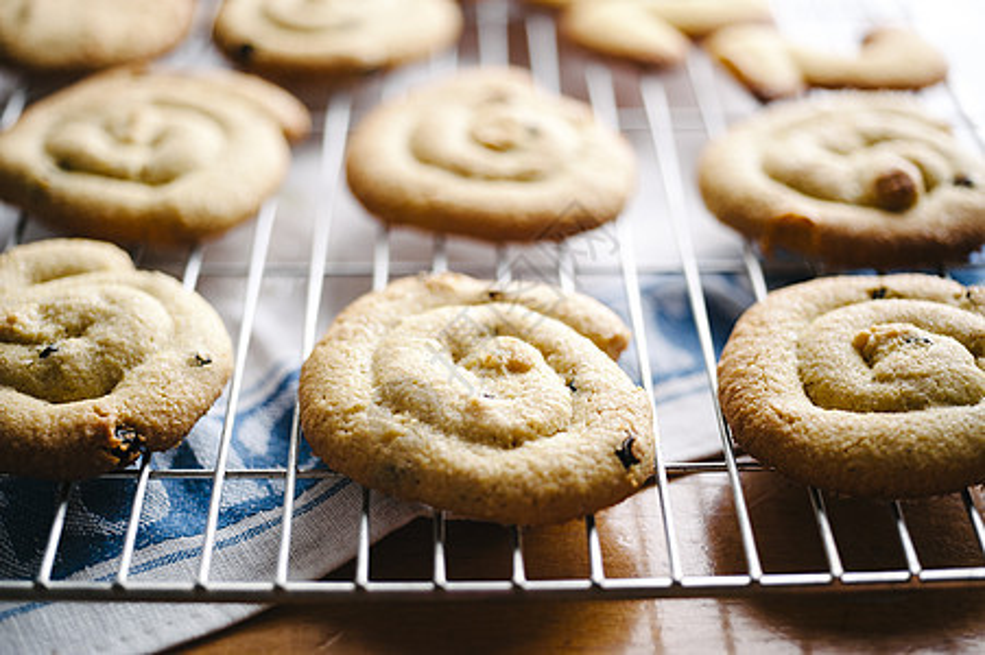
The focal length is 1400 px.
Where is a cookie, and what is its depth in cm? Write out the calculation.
Pixel: (479, 400)
Edge pixels: (304, 370), (649, 431)
Span in pixels = √((649 - 304)² + (431 - 370)²) = 350 px
True span ≈ 7.7 cm
Distance from the camera = focal length · true span / span in pixels = 1400 · 7.7 / 350 = 30.8 cm
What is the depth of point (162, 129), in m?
0.398
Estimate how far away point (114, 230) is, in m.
0.366
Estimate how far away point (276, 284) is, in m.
0.381
